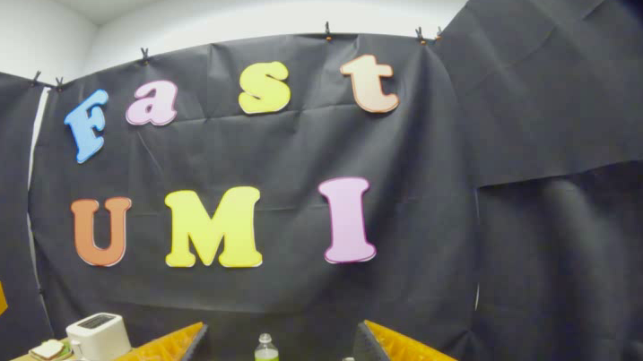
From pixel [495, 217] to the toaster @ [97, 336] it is 130.2 cm.
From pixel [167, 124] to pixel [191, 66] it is 32.3 cm.
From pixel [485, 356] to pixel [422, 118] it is 96.5 cm.
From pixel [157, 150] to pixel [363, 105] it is 80.1 cm.
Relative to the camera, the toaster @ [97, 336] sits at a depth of 51.7 cm.
